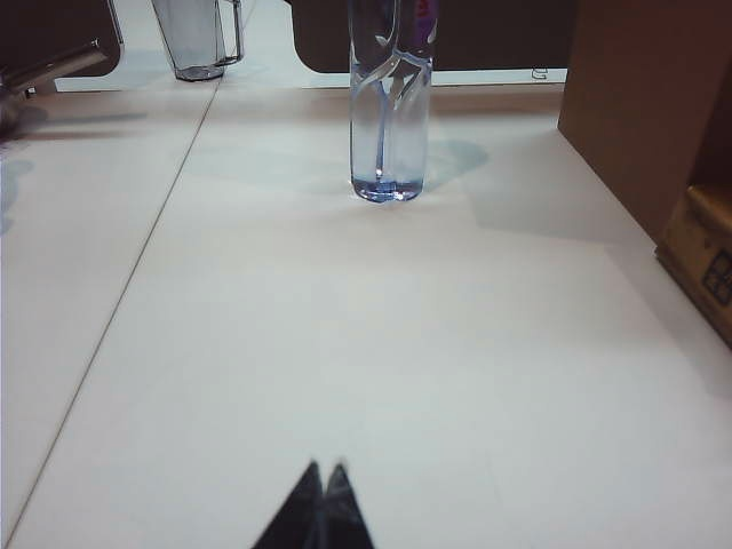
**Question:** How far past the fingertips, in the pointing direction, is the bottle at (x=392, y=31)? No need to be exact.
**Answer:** Around 33 centimetres forward.

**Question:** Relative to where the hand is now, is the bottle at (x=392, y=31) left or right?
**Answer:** That's right.

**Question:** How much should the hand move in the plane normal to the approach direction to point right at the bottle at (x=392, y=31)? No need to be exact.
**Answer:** Move the gripper 2 centimetres right and 5 centimetres up.

